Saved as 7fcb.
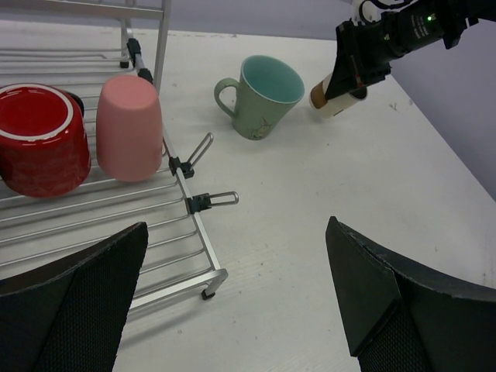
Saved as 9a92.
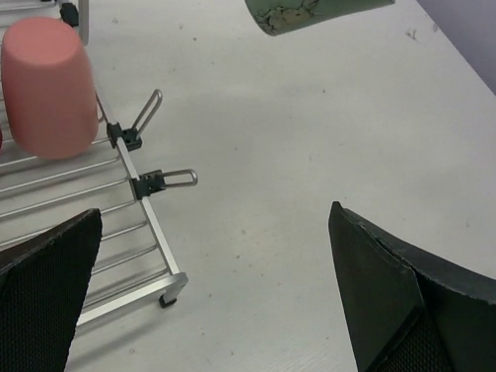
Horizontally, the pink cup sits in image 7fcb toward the left.
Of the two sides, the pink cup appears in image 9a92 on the left.
